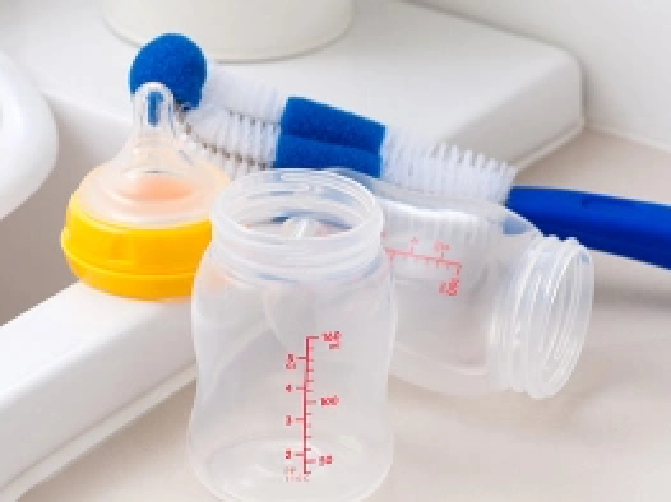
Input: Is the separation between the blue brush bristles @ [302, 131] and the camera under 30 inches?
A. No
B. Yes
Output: A
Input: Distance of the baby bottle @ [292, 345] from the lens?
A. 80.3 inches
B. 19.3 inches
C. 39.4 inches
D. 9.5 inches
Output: C
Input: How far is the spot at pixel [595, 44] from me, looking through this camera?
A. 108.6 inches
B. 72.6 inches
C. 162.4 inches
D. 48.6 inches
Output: D
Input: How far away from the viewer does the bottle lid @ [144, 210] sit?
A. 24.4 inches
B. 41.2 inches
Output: B
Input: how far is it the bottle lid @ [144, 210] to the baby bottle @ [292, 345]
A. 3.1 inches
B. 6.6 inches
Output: A
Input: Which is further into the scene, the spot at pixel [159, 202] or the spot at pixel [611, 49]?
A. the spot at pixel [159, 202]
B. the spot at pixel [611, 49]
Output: B
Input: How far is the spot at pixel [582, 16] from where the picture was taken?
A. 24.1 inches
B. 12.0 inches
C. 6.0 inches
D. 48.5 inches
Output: D
